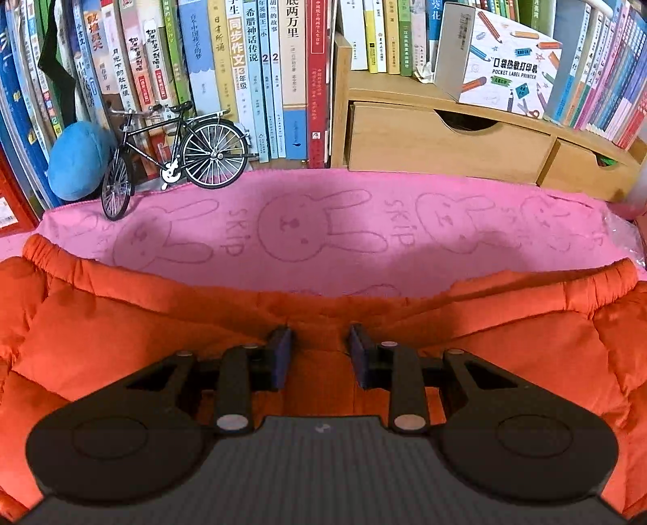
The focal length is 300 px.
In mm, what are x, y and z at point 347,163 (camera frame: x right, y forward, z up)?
(23, 269, 91)

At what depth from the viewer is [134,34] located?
0.166 metres

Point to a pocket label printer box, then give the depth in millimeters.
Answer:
(506, 73), 191 millimeters

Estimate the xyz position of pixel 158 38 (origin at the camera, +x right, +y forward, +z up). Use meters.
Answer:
(-0.142, 0.179, 0.193)

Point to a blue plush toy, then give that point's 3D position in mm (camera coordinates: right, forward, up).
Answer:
[79,162], at (-211, 189, 86)

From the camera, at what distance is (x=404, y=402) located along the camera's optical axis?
0.067m

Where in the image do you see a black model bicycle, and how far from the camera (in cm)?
(178, 162), 24.6 cm

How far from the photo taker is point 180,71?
21.4 centimetres

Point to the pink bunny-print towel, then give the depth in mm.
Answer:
(307,226), 234 mm

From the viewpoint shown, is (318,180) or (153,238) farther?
(318,180)

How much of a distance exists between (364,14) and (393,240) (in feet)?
0.709

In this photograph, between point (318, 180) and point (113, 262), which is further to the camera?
point (318, 180)

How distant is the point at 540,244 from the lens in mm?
232

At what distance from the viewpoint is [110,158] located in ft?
0.724

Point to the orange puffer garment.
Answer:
[121,343]

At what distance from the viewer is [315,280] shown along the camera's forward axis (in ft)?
0.667

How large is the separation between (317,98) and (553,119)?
0.269 metres

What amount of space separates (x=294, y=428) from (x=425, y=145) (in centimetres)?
25.7

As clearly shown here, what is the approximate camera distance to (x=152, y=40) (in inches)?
6.98

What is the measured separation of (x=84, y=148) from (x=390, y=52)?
0.976ft

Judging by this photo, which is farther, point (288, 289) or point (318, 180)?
point (318, 180)

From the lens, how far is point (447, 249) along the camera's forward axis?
22.3 cm
